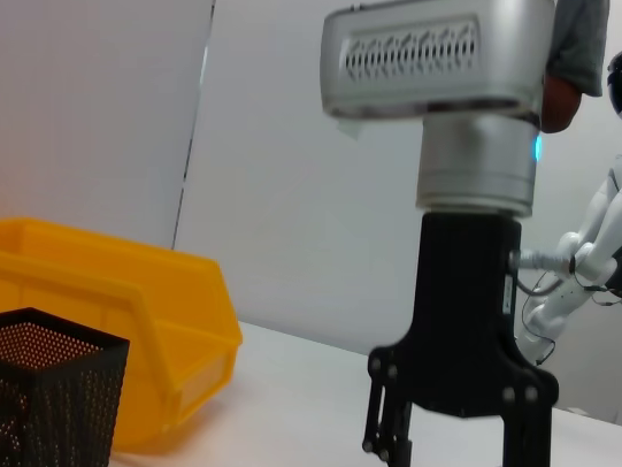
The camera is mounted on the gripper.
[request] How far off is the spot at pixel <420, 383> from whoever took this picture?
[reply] 0.337 m
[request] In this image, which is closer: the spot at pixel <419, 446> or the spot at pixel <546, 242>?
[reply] the spot at pixel <419, 446>
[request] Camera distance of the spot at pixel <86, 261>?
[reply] 0.601 m
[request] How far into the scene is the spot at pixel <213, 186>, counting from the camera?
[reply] 0.882 m
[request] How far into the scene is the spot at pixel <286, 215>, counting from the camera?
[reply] 0.867 m
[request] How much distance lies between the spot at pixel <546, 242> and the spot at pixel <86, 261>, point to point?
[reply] 2.116 m
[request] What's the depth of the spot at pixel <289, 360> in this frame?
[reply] 0.760 m
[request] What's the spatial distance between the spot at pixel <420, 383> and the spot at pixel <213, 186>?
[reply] 0.587 m
